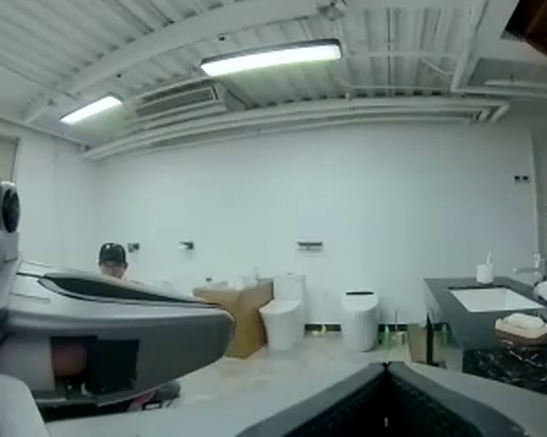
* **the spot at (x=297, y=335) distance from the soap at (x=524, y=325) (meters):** 2.7
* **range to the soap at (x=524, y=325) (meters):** 0.4
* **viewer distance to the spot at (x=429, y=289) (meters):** 1.1
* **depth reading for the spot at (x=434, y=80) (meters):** 2.5
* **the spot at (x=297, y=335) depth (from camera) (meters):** 2.8
